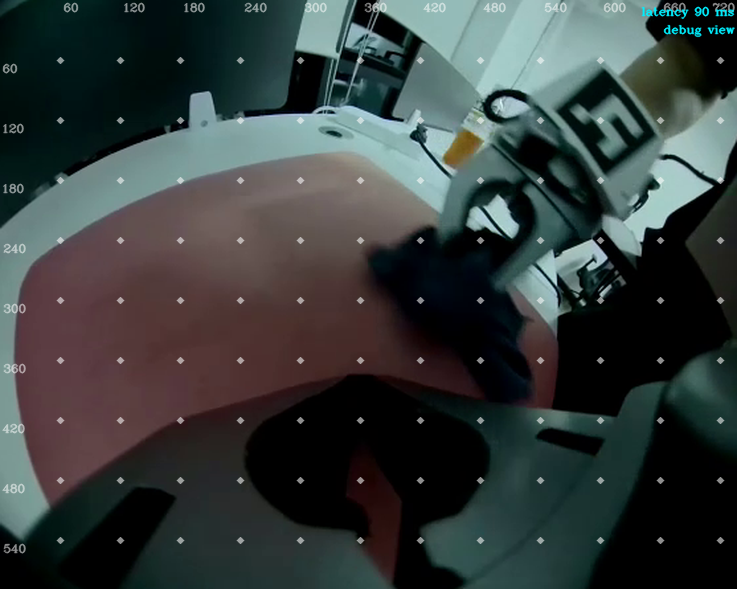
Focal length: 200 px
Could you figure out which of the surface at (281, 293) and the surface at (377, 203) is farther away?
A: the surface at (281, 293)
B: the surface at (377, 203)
B
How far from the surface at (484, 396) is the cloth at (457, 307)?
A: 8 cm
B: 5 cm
A
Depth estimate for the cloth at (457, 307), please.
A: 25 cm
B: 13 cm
B
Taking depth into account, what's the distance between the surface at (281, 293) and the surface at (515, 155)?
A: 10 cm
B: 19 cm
B
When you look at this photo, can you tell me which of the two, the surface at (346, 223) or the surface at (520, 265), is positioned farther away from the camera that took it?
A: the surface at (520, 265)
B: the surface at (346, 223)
B
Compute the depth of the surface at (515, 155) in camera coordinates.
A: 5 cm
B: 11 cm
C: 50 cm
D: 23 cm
B
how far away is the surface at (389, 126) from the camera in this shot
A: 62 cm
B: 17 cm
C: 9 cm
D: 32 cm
D
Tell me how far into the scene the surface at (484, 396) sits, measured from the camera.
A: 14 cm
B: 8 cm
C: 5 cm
A
